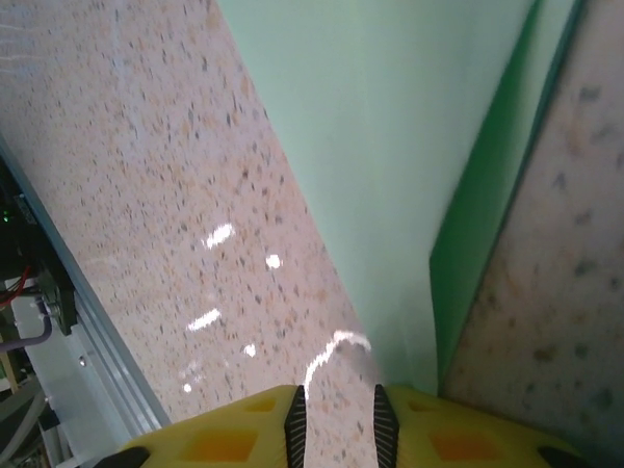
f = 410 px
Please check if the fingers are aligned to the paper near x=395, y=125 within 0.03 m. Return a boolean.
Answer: false
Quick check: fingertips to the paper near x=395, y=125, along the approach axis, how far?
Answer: 9 mm
